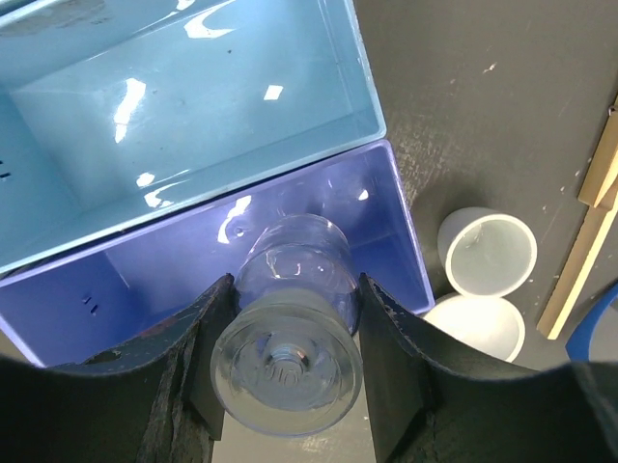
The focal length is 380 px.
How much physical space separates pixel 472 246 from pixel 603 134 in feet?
0.288

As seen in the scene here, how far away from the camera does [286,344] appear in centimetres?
9.1

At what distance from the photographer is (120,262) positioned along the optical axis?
0.217 m

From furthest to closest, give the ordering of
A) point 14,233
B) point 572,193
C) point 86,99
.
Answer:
point 572,193 → point 86,99 → point 14,233

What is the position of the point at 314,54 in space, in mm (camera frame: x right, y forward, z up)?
(3, 180, 86)

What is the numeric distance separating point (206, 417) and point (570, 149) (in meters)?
0.219

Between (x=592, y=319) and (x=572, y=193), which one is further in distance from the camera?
(x=592, y=319)

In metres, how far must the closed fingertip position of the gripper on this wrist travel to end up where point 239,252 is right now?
0.080

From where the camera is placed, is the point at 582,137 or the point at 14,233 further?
the point at 582,137

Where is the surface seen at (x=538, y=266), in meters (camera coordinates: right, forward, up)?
(0.140, 0.229, -0.020)

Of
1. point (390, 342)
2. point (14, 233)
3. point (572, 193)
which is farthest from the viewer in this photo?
point (572, 193)

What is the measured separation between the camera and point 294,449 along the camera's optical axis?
0.287m

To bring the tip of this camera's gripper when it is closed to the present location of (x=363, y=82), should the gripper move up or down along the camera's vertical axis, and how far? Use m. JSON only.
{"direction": "up", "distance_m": 0.071}

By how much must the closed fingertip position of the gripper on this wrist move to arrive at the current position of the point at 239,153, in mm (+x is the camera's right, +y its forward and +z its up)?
(-32, 48, 62)

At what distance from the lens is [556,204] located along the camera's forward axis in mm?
214

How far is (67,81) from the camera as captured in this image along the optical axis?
0.182 metres

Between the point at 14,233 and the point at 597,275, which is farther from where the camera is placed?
the point at 597,275

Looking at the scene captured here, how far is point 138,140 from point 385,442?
0.178 m

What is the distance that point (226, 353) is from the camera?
0.095 meters

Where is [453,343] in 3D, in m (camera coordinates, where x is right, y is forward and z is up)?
(0.033, 0.085, -0.025)

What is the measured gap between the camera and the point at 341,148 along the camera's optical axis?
0.420 feet

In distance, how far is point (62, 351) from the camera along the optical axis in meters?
0.164

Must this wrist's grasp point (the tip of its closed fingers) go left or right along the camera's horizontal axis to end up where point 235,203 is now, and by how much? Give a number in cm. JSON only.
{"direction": "left", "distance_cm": 3.7}

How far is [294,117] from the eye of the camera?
0.625 ft

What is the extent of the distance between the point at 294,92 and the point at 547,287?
0.638ft

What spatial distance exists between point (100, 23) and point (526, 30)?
0.189m

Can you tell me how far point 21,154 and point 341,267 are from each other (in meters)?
0.161
